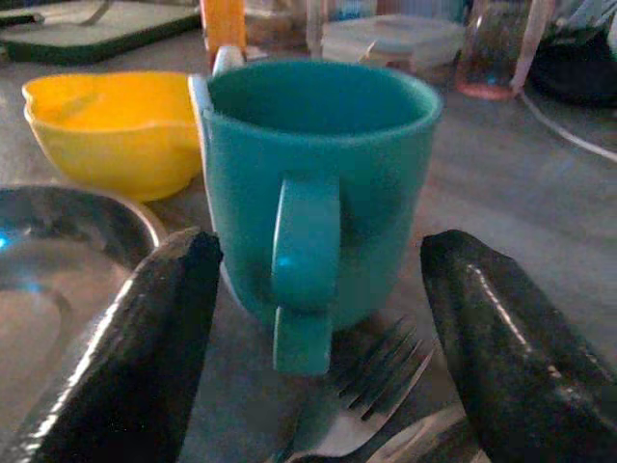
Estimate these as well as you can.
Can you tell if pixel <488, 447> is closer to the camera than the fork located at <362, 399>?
yes
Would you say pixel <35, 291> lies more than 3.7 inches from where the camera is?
yes
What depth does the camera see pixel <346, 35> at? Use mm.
Maybe 384 millimeters.
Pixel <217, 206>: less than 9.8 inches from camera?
yes
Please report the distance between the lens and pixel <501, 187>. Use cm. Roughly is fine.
That's 25 centimeters.
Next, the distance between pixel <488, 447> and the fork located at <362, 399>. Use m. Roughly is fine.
Roughly 0.07 meters in a straight line.
